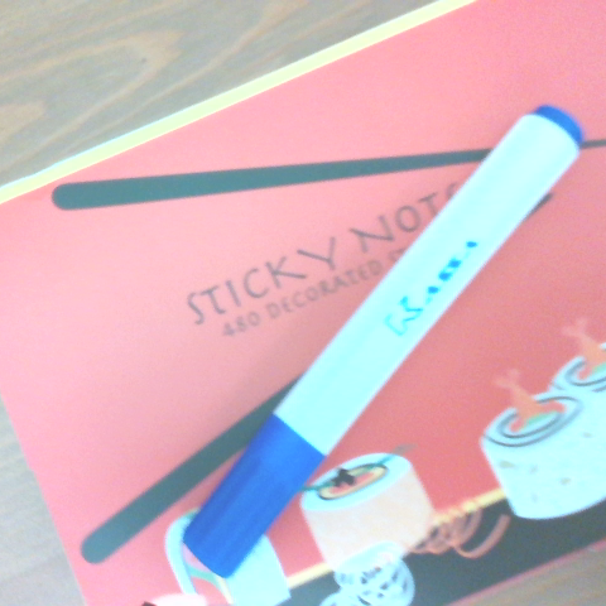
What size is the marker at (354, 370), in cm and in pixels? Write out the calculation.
Actual span ≈ 13.1 cm
Endpoints: (200, 559), (565, 114)
Apparent span = sqrt((565 - 200)^2 + (559 - 114)^2) = 576 px
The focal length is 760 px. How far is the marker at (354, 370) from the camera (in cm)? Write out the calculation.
Distance = focal length * actual span / apparent span = 760 * 13.1 / 576 = 17.3 cm
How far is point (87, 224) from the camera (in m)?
0.193
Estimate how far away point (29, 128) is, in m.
0.199
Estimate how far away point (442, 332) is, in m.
0.183
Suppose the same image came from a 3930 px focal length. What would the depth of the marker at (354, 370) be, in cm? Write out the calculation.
Distance = focal length * actual span / apparent span = 3930 * 13.1 / 576 = 89.4 cm
